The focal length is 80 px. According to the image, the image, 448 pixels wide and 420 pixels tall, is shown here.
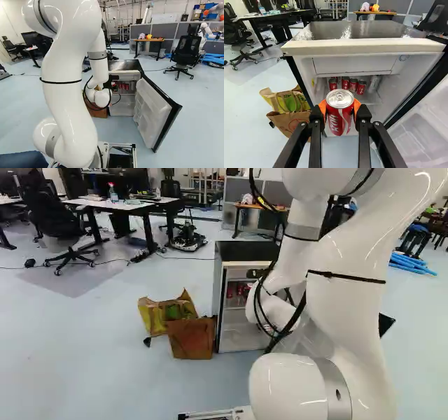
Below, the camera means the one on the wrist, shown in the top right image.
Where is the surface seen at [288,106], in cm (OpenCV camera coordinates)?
(-53.8, 19.2, 86.7)

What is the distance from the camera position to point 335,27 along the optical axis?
1.157ft

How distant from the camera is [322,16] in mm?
4698

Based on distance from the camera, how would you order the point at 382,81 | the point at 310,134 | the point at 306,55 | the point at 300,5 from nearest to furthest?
the point at 310,134 → the point at 306,55 → the point at 382,81 → the point at 300,5

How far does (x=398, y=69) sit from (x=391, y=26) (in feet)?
0.635

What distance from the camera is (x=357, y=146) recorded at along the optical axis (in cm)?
72.8

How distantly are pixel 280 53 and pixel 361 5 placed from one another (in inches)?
101.62

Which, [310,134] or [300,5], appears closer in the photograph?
[310,134]

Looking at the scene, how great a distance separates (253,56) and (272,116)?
97.69 inches

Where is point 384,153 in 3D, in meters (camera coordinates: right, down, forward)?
(0.051, 0.075, 0.093)

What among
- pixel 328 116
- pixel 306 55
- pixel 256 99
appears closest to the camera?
pixel 328 116

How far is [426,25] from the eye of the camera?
123.4cm

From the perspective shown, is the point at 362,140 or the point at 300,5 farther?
the point at 300,5

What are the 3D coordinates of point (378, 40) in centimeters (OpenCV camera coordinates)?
(10.9, -13.2, 23.0)

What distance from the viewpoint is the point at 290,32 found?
5.561 ft

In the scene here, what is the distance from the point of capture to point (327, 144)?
0.736 metres

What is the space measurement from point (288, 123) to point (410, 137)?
0.746 meters

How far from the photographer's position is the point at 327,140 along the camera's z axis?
2.481 feet

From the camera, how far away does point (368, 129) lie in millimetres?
118

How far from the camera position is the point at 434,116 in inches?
9.42

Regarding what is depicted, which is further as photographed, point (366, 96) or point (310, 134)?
point (366, 96)

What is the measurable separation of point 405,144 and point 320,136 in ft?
1.431

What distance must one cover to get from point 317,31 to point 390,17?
9.761 feet
